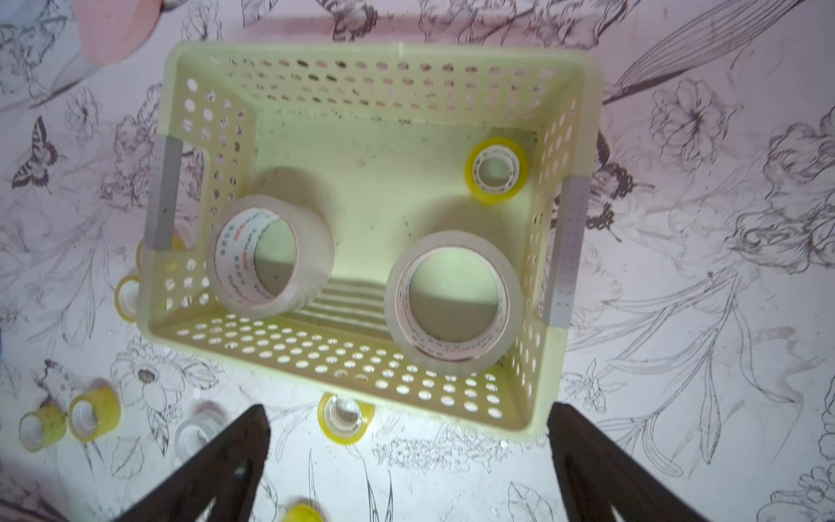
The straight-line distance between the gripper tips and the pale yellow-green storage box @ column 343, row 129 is 24.9 centimeters.
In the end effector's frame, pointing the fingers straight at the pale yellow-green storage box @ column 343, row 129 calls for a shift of 6.4 centimeters left and 6.5 centimeters up.
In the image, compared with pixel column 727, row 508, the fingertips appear higher.
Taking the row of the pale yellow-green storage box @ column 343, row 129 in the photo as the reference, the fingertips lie below it.
